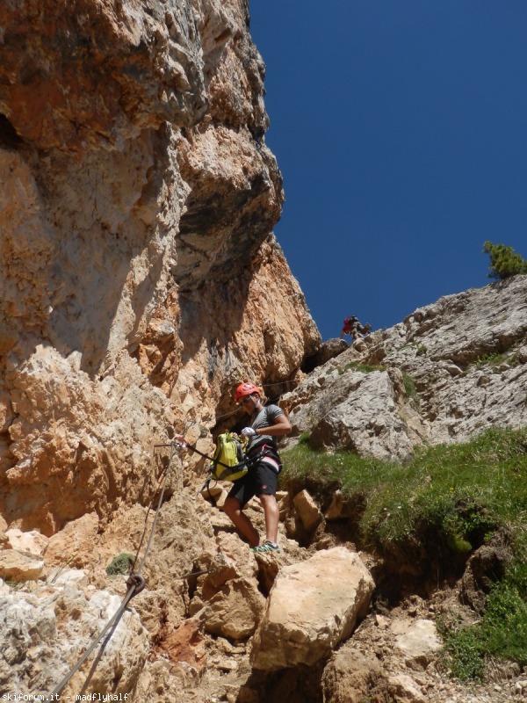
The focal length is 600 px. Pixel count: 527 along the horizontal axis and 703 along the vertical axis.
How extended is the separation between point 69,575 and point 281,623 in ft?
6.21

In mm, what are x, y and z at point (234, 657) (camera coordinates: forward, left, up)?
(6082, 298, -3101)

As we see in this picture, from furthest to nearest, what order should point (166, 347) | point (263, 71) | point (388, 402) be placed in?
point (263, 71) > point (388, 402) > point (166, 347)

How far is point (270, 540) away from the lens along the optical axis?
24.6 feet

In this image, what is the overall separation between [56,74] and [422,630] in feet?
23.2

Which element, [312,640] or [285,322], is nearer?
[312,640]

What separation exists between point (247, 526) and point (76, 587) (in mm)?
3720

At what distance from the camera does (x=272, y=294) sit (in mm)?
17781

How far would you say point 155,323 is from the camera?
1021 centimetres

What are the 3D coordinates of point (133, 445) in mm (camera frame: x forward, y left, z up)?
(7676, 1657, -1207)

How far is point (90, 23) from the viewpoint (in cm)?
661

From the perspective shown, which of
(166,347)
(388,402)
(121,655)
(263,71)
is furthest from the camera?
(263,71)

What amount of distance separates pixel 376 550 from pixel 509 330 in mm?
8119

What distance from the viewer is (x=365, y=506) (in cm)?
891

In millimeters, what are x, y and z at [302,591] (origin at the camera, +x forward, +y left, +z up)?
(5758, -375, -2304)

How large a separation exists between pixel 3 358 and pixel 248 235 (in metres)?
9.47

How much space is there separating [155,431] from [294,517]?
291cm

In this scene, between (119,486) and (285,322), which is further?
(285,322)

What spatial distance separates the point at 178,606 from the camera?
666 centimetres

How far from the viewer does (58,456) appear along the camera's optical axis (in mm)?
6402

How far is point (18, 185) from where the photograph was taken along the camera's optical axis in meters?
6.39

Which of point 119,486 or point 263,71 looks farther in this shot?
point 263,71

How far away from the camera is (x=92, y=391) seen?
7.18m
